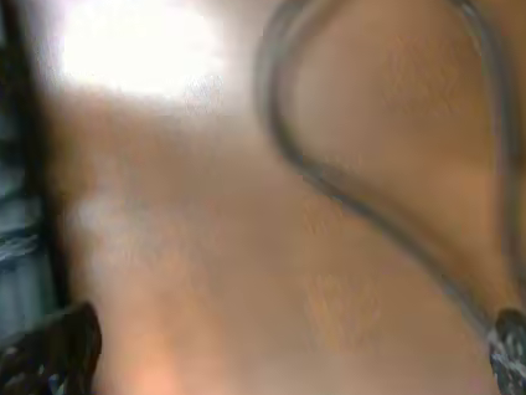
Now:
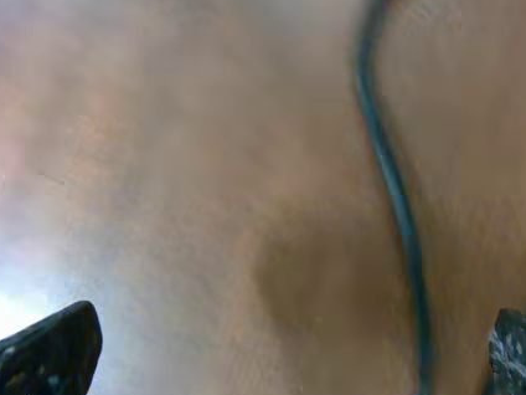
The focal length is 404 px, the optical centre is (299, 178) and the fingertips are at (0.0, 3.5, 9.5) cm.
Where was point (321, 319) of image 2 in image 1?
[385, 315]
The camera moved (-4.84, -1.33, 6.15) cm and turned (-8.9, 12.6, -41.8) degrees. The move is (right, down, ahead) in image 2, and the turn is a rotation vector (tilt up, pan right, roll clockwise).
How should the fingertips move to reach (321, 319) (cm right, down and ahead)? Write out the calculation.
Match in image 1: (385, 315)
Lens distortion: small
Corrected for the turn = (385, 315) rotated by (8.9, -12.6, 41.8) degrees = (214, 244)
Parallax in x = 214 - 321 = -107 px
Pixels from centre = 214 - 299 = -85 px
Depth = (focal length * move right - pixels from centre * move ahead) / parallax = (404 * (-4.84) - (-85) * 6.15) / (-107) = (-1955.36 - (-522.75)) / (-107) = -1432.61 / (-107) = 13.4 cm
Right of the camera = (x - centre x) * depth / focal length = (321 - 299) * 13.4 / 404 = 0.7 cm
Down from the camera = (y - centre y) * depth / focal length = (319 - 178) * 13.4 / 404 = 4.7 cm
Offset = (right, down, depth) - fingertips = (0.7, 4.7, 13.4) - (0.0, 3.5, 9.5) = (0.7, 1.2, 3.9) cm
Between the fingers? no
